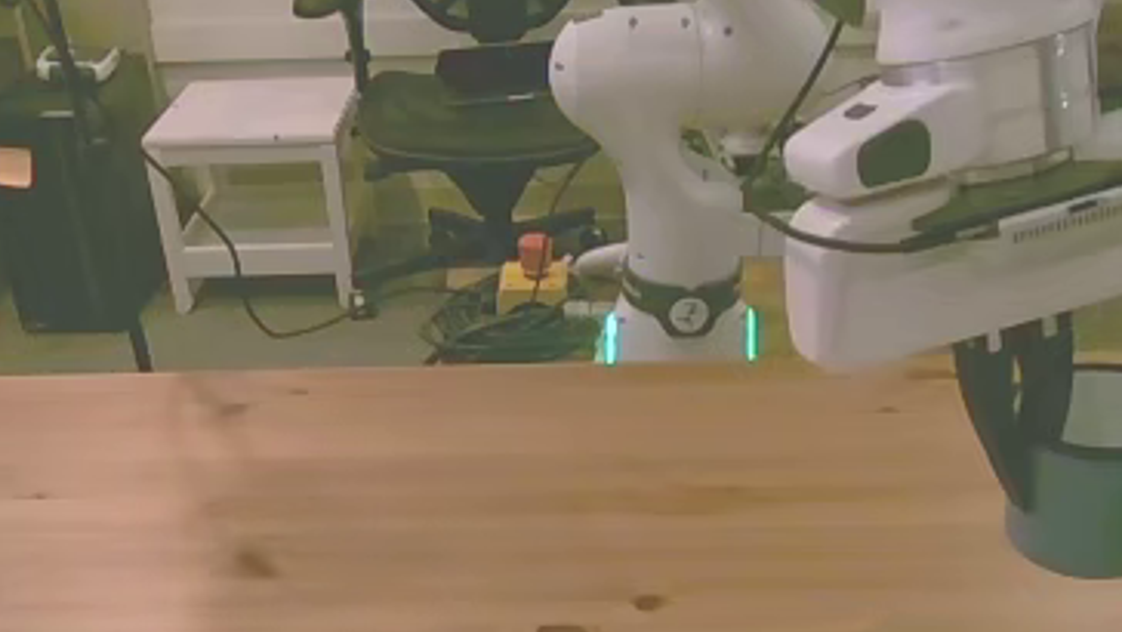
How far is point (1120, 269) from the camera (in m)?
0.545
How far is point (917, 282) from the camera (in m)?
0.536
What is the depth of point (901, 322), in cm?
54.1
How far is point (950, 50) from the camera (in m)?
0.488
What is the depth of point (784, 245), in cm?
55.6
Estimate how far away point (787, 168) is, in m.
0.549
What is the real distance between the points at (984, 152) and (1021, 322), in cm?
9.9
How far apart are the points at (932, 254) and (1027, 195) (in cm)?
4.5
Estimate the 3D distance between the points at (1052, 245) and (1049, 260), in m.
0.007
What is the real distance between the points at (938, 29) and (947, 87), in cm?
2.3
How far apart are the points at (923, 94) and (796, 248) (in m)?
0.081
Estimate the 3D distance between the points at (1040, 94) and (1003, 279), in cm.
8.6
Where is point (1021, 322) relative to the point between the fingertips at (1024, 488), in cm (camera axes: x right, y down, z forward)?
-1.8, -7.8, -4.0
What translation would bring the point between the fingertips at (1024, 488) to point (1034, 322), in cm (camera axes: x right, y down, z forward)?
-1.4, -7.8, -4.4
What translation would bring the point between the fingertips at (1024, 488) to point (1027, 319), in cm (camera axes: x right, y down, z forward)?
-1.7, -7.9, -4.4
